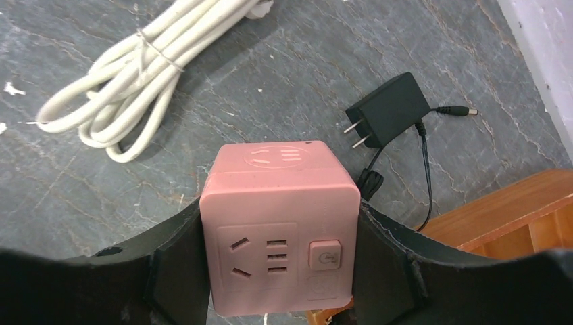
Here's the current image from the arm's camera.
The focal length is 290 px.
To find the pink cube plug located at (277, 176) in the image after spotting the black wall adapter located at (388, 112), should I look right or left? Answer: left
Sweeping the black wall adapter located at (388, 112) away from the pink cube plug located at (277, 176) means moving it which way in the image, right or left? Answer: right
Does the black wall adapter located at (388, 112) fail to be farther from the camera than the pink cube plug located at (277, 176)? Answer: no
Reading the image line by line, starting at the top like a page of text, which of the pink cube plug located at (277, 176) or the black wall adapter located at (388, 112) comes earlier? Answer: the black wall adapter
To focus on the pink cube plug located at (277, 176) instead of the black wall adapter located at (388, 112), should a photographer set the lens farther or nearer? Answer: nearer
Scanning this photo from bottom to top, which of the black wall adapter located at (388, 112) or the pink cube plug located at (277, 176) do you reach last? Answer: the black wall adapter
